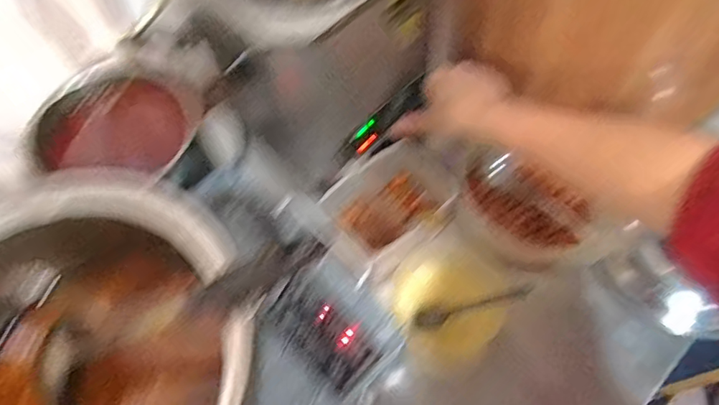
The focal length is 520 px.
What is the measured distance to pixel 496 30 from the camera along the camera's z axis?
1.677ft

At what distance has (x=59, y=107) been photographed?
56.5cm

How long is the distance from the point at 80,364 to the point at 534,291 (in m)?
0.42

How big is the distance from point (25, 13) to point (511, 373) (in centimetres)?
60.4

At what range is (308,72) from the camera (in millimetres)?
625

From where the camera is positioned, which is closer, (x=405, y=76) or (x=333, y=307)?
(x=333, y=307)

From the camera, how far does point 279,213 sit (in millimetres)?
580

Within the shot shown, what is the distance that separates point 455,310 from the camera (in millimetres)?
539

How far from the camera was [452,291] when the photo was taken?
54.1 centimetres

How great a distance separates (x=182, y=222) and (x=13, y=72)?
373 millimetres

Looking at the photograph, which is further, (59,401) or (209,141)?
(209,141)

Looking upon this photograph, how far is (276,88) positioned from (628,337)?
48.6 centimetres

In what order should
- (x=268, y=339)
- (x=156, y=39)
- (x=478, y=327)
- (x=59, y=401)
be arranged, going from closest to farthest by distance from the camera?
(x=59, y=401)
(x=268, y=339)
(x=478, y=327)
(x=156, y=39)

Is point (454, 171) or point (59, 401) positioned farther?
point (454, 171)

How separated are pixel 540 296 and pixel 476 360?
0.09 metres

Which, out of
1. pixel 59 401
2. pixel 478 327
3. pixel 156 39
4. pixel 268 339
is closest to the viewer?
pixel 59 401

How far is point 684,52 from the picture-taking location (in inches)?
27.43

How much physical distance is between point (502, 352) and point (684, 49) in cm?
48.8

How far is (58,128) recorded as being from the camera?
0.57 meters

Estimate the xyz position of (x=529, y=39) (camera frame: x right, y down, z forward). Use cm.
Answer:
(16.4, -15.6, 49.6)

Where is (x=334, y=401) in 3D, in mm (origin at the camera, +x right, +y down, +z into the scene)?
(-24, 185, 481)

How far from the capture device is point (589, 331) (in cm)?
53.4

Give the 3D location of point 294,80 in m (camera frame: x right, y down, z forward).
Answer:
(-0.080, -0.150, 0.636)
